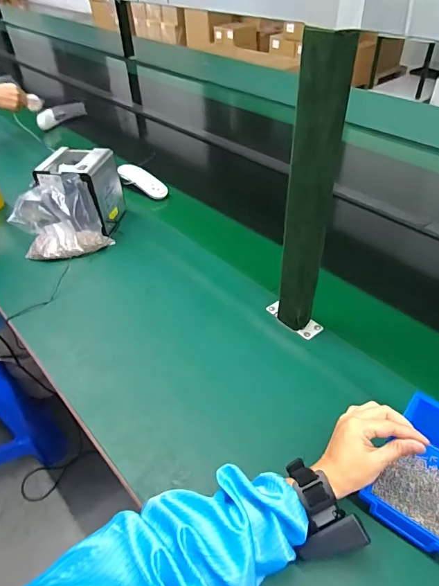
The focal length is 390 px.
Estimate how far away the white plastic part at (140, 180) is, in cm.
102.8
